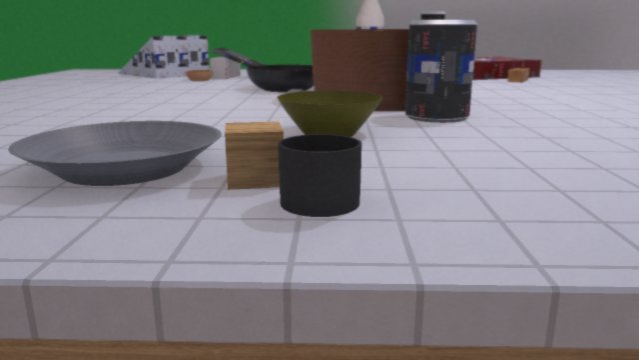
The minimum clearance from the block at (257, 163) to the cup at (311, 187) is 1.6 cm.
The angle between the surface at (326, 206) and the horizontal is 89 degrees.
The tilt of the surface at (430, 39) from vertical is 0 degrees.
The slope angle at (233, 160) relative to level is 90 degrees.
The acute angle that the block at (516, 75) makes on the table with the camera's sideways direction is 59 degrees.
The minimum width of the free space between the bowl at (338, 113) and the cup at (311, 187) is 13.5 cm.
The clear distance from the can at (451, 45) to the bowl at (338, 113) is 7.0 cm.
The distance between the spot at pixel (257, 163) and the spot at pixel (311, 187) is 6.5 cm.
